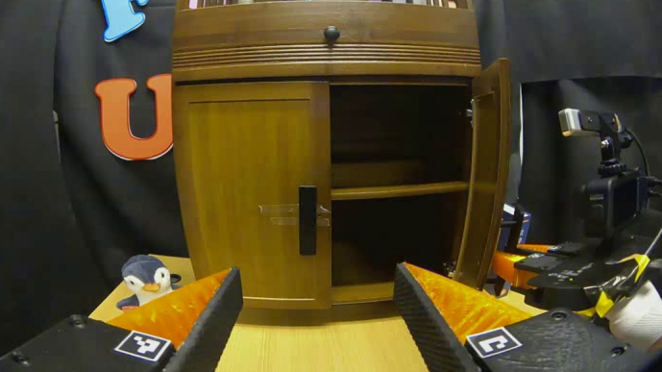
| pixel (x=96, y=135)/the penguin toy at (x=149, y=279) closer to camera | penguin toy at (x=149, y=279) |
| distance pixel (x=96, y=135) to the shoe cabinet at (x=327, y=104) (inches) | 31 |
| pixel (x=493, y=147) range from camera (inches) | 16 |
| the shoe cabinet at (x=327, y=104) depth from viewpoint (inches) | 19 |
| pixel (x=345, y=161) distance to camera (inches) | 30 |
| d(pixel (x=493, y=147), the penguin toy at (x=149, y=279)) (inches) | 25 |
